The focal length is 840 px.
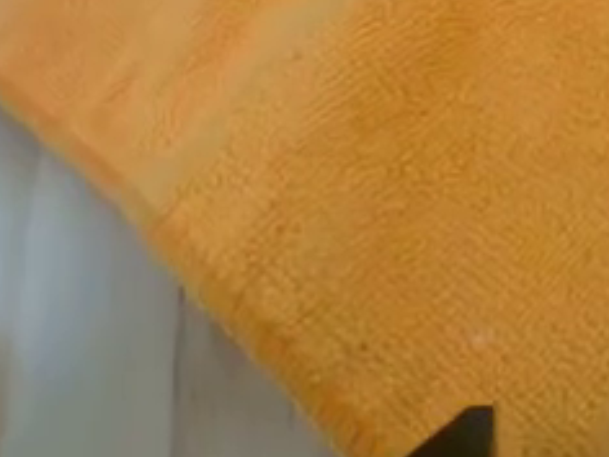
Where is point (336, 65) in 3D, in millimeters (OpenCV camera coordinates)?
(7, -30, 160)

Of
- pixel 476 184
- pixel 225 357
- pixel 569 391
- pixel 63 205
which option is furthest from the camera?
pixel 63 205

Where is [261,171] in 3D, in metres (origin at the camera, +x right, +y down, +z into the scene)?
(-0.007, -0.010, 0.161)

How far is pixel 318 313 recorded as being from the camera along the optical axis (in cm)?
14.0

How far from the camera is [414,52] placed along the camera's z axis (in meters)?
0.15

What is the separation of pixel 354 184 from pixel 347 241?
0.01 metres

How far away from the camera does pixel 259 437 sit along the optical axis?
0.15m

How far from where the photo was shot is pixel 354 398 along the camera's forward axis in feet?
0.43

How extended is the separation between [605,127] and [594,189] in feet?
0.04

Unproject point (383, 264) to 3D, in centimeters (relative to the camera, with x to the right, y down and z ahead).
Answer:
(1.3, 0.6, 13.7)

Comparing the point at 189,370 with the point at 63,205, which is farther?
the point at 63,205

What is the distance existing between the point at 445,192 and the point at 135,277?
78 millimetres

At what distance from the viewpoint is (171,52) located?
0.20m

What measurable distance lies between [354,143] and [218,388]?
2.01 inches

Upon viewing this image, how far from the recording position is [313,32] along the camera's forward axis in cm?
16.9

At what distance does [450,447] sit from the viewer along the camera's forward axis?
3.42 inches

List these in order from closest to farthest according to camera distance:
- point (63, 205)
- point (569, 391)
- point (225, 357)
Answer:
point (569, 391) < point (225, 357) < point (63, 205)

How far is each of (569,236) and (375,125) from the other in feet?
0.15

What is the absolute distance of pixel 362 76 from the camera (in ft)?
0.51

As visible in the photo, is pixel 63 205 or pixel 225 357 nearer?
pixel 225 357

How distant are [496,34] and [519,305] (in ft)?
0.17

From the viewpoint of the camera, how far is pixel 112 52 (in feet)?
0.70

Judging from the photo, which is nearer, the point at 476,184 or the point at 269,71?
the point at 476,184
